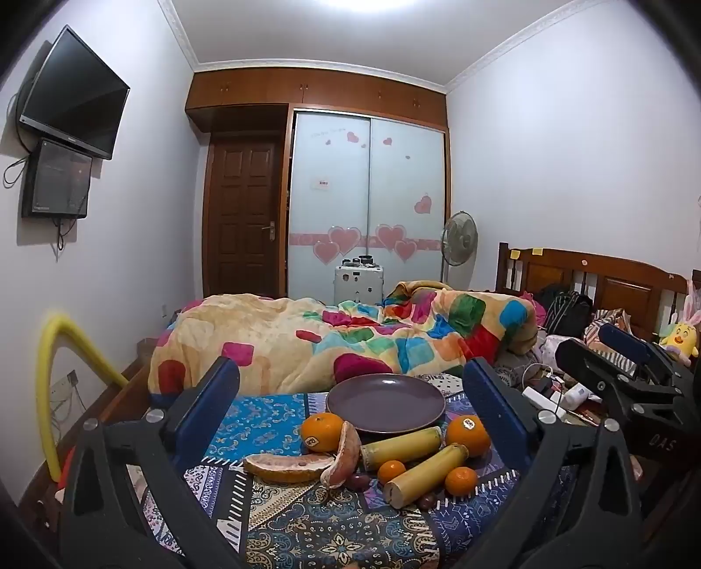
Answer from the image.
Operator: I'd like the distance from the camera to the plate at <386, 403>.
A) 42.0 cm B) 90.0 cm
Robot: A)
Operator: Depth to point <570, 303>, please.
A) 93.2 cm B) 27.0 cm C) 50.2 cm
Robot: A)
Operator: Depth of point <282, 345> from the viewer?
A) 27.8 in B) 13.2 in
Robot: A)
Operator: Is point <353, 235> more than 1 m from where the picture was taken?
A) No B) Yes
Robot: B)
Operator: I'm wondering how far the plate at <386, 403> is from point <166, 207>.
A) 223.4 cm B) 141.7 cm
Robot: A)
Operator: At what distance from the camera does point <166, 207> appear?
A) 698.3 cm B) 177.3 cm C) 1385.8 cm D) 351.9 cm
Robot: B)
